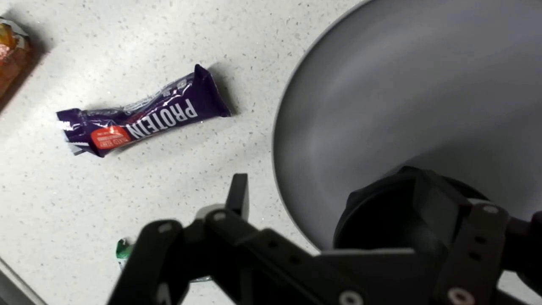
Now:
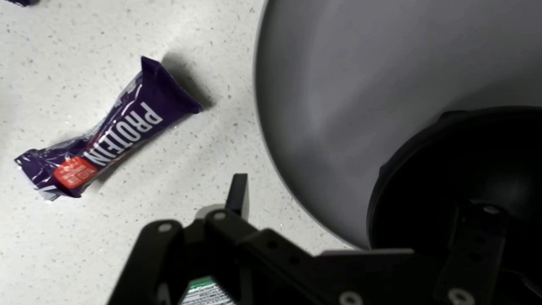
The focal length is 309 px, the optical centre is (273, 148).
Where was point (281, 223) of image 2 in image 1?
[263, 217]
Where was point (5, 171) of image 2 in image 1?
[34, 117]
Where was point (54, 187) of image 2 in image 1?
[86, 144]
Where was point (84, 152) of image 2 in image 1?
[127, 124]
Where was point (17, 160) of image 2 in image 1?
[58, 113]
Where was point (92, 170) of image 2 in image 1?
[126, 139]
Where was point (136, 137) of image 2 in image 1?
[172, 123]
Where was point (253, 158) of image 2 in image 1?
[257, 162]
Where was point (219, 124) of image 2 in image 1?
[238, 129]
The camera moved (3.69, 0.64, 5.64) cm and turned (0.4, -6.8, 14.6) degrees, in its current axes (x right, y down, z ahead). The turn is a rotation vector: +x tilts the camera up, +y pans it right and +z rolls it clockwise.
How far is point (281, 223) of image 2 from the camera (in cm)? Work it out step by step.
Same point in image 1: (263, 217)
Lens distortion: small
Corrected for the turn = (263, 217) rotated by (-0.4, 6.8, -14.6) degrees = (318, 215)
Disparity in x = 318 − 281 = 37 px
Pixels from centre = 318 − 273 = 45 px
Depth = (focal length × move right − pixels from centre × move ahead) / disparity = (309 × 3.69 − 45 × 5.64) / 37 = (1140.21 − 253.8) / 37 = 886.41 / 37 = 24.0 cm
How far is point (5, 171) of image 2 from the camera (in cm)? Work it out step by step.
Same point in image 1: (34, 117)
Lens distortion: small
Corrected for the turn = (34, 117) rotated by (-0.4, 6.8, -14.6) degrees = (88, 174)
Disparity in x = 88 − 5 = 83 px
Pixels from centre = 88 − 273 = -185 px
Depth = (focal length × move right − pixels from centre × move ahead) / disparity = (309 × 3.69 − (-185) × 5.64) / 83 = (1140.21 − (-1043.4)) / 83 = 2183.61 / 83 = 26.3 cm
